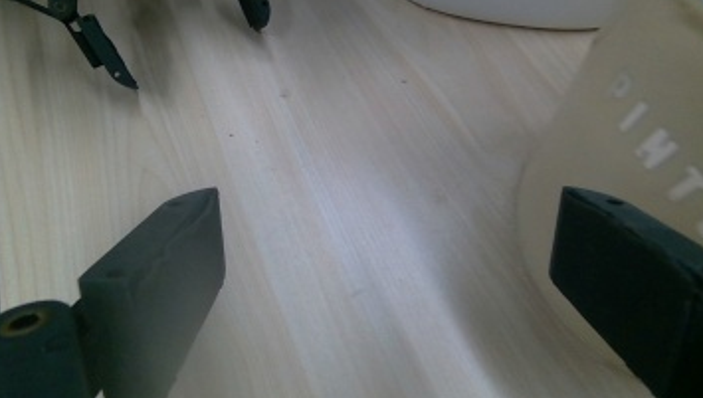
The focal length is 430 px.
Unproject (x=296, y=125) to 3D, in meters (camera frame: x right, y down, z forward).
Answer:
(-0.029, -0.039, 0.226)

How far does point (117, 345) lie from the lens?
0.063 m

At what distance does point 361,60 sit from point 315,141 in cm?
6.2

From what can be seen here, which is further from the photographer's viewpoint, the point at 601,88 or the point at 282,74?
the point at 282,74

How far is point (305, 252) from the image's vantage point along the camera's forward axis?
19.4 cm

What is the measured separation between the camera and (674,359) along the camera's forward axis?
67mm

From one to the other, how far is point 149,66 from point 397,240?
17.3 centimetres

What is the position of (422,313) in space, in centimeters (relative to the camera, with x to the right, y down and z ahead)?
(3.0, 4.8, 18.3)

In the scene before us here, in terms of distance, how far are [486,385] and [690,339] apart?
0.118m

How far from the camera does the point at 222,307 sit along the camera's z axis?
0.182 m

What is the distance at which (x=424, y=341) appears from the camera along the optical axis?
0.583 feet

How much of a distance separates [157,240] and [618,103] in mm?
123

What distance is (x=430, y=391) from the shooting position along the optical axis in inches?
6.67

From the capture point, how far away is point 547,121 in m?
0.230

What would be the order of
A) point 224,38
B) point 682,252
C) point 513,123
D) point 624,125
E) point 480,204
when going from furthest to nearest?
1. point 224,38
2. point 513,123
3. point 480,204
4. point 624,125
5. point 682,252

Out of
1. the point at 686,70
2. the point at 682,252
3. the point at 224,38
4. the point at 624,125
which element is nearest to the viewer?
the point at 682,252

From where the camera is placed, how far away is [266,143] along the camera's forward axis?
0.220 meters

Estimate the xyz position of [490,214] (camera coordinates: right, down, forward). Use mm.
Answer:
(66, 7, 204)

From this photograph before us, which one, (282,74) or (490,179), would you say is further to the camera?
(282,74)

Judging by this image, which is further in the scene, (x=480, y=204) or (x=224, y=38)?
(x=224, y=38)

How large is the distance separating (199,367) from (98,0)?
0.237m

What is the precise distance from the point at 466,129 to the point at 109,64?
0.182 m

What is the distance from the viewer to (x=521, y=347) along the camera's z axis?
0.581 feet
